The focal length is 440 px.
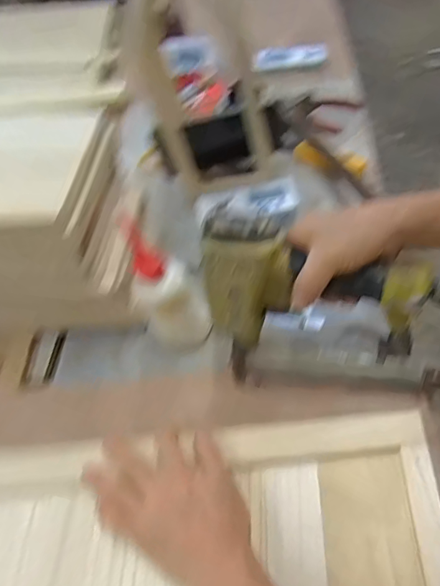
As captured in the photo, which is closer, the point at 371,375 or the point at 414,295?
the point at 414,295

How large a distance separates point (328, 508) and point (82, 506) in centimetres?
22.0

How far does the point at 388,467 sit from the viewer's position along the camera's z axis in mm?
365

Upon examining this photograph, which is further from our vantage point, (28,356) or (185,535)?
(28,356)

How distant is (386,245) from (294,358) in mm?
145

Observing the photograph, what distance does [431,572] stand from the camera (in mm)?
305

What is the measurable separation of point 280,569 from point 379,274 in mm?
257

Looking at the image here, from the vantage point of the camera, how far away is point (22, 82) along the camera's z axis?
3.337 ft

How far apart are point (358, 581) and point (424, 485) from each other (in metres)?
0.097

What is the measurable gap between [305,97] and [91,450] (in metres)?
0.622

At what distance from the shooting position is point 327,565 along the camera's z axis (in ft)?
1.073

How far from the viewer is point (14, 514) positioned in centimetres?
43.1

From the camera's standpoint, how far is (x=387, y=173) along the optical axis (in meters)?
1.604

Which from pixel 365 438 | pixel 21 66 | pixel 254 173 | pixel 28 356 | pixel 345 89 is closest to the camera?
pixel 365 438

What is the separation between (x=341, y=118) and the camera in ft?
2.364

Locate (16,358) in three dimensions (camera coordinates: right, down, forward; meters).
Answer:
(-0.211, 0.079, 0.562)

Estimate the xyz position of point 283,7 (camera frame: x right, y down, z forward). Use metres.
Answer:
(0.140, -0.540, 0.912)

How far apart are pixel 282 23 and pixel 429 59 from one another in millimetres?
1623

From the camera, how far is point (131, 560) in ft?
1.270

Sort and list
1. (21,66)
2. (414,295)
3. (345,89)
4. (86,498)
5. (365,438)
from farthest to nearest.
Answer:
1. (21,66)
2. (345,89)
3. (86,498)
4. (365,438)
5. (414,295)

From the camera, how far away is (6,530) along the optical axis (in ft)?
1.396

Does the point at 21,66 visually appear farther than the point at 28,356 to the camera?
Yes

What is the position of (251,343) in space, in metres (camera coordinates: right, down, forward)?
(0.034, 0.049, 0.416)
